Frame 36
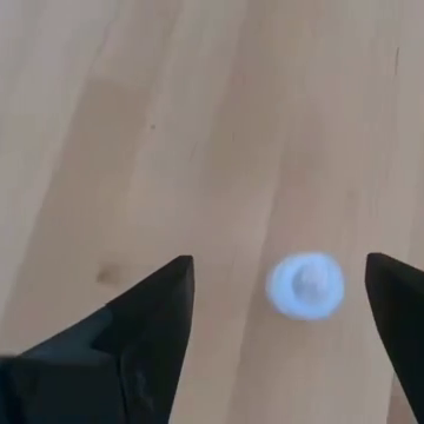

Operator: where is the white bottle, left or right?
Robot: right
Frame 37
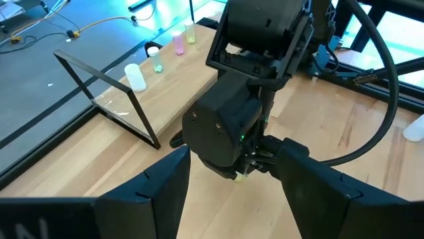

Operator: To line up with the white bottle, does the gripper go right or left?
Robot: left
